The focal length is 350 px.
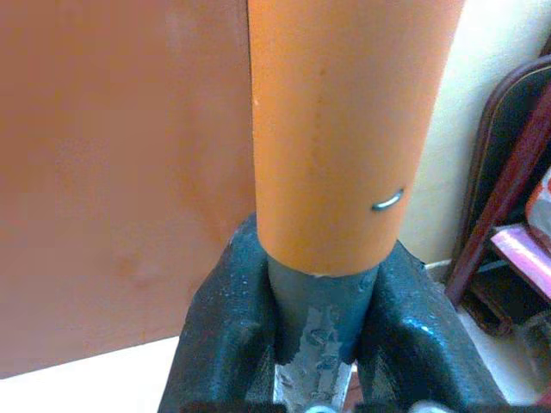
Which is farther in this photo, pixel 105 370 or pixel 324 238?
pixel 105 370

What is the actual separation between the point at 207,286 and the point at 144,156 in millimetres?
536

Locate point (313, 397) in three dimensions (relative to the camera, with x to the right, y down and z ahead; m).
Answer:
(0.008, 0.047, 0.085)

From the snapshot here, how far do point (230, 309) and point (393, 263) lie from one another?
0.109 feet

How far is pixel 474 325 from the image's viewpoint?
2.958ft

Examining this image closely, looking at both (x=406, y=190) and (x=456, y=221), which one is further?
(x=456, y=221)

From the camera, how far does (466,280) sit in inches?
33.30

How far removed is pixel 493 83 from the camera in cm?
68.5

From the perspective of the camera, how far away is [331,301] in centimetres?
6.3

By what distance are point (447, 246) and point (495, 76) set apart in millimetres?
486

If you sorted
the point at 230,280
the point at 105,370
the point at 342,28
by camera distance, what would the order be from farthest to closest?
the point at 105,370, the point at 230,280, the point at 342,28

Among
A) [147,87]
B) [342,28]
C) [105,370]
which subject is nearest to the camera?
[342,28]

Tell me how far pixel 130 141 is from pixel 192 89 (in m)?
0.125

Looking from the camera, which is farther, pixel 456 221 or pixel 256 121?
pixel 456 221

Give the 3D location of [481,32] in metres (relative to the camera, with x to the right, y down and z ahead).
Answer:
(0.356, -0.308, 0.619)

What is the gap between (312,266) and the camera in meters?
0.058

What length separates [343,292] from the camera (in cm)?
6.2

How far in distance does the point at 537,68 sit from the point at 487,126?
12.6 cm

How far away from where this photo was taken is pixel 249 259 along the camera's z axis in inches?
2.74

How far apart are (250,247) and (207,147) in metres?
0.531

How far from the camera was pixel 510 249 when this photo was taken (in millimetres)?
700

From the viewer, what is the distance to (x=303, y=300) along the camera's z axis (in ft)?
0.208

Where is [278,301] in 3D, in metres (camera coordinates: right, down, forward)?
(0.000, 0.018, 0.068)
